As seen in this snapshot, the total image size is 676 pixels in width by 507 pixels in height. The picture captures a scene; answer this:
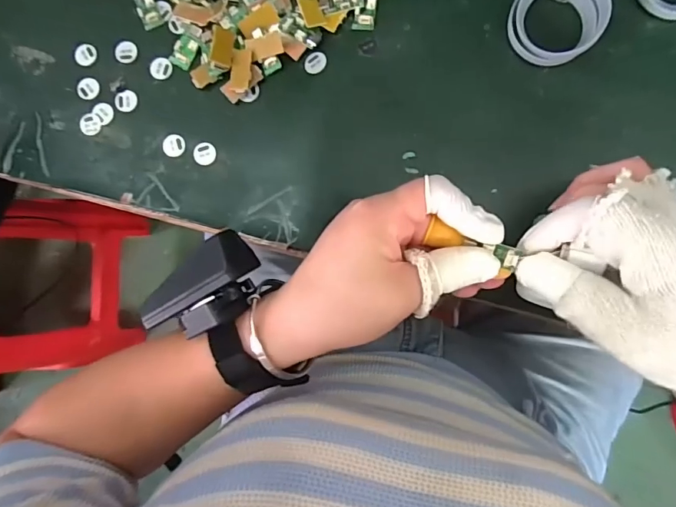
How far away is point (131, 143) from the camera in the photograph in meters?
0.363

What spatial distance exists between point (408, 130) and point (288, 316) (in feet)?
0.561

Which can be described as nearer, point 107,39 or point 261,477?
point 261,477

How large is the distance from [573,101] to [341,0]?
0.185 m

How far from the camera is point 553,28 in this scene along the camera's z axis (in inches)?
12.66

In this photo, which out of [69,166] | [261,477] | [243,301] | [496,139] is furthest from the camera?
[69,166]

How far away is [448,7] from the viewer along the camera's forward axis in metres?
0.335

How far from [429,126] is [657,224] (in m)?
0.172

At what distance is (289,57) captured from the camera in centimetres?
34.4

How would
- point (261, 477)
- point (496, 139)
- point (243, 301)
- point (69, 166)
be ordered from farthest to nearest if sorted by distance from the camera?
point (69, 166)
point (496, 139)
point (243, 301)
point (261, 477)

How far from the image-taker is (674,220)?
0.200 meters

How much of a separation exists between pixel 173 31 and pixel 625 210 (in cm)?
34.3

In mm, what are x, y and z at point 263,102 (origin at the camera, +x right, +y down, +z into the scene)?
(-56, -116, 351)

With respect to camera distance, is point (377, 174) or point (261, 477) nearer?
point (261, 477)

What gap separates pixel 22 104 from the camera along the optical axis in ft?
1.242

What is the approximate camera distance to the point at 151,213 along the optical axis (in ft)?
1.166

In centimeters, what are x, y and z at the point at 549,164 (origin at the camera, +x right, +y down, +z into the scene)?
(15.4, -6.4, 32.0)

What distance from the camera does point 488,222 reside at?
0.786 ft

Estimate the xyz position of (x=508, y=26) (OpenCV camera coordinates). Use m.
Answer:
(0.125, -0.165, 0.323)

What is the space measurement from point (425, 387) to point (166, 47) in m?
0.338

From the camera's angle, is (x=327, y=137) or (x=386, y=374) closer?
(x=327, y=137)

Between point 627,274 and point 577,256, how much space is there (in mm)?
26

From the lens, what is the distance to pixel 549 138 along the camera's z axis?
32.0 cm
